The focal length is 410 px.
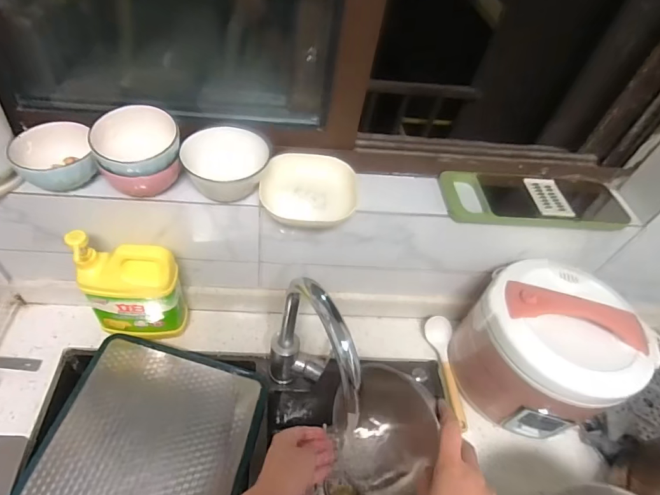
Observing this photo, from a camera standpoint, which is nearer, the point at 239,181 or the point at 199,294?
the point at 239,181

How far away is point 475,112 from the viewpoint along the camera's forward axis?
5.396ft

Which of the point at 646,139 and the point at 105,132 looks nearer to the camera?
the point at 105,132

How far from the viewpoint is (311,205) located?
2.008 feet

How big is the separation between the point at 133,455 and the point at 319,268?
0.41 meters

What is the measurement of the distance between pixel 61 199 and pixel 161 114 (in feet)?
0.66

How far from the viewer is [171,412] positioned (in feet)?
2.05

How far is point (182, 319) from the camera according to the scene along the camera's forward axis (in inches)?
28.44

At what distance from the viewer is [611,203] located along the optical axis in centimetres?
75.2

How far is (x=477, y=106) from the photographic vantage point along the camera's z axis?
164.1 centimetres

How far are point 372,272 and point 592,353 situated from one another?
1.127 feet

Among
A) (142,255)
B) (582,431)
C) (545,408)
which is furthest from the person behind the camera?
(582,431)

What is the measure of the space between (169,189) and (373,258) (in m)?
0.36

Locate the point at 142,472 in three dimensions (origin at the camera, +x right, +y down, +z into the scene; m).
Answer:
(-0.269, 0.322, 0.562)

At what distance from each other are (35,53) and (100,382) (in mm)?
517

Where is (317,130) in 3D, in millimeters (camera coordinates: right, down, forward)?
(-20, -178, 621)

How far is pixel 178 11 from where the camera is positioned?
2.11 metres

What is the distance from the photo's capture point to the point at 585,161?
2.537ft

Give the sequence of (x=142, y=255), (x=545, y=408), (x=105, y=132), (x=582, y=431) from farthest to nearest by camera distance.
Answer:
1. (x=582, y=431)
2. (x=545, y=408)
3. (x=142, y=255)
4. (x=105, y=132)

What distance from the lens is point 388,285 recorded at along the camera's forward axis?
79.0cm

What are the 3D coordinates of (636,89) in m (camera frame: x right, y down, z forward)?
(0.500, -0.260, 0.720)

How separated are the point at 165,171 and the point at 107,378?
350mm

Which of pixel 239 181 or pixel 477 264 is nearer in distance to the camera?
pixel 239 181
